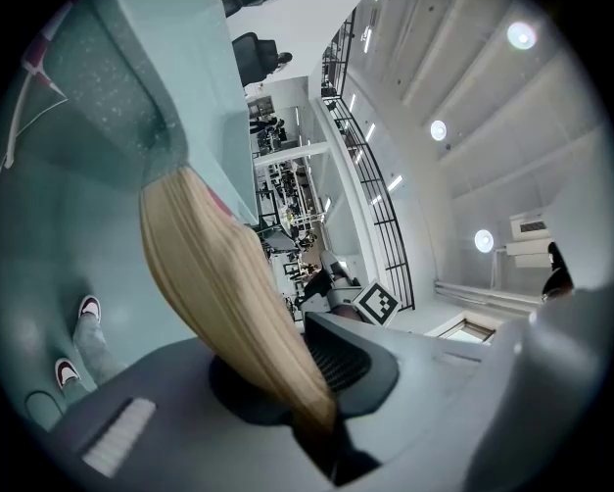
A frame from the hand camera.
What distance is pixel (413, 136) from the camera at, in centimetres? Around 402.1 centimetres.
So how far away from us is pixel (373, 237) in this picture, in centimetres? Around 363.4 centimetres.
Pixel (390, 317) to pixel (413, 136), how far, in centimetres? Around 678.4 centimetres.
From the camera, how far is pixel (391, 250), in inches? Around 153.5 inches.
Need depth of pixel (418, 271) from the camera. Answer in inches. Around 155.0 inches.
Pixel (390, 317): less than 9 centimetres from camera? No.
